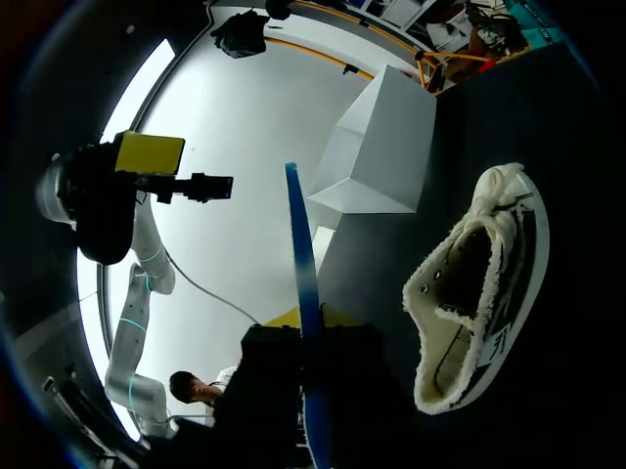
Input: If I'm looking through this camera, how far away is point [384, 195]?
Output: ~31.9 cm
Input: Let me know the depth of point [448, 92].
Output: ~29.2 cm
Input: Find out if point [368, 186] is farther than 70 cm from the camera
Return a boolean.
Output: false
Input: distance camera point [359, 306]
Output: ~40.6 cm
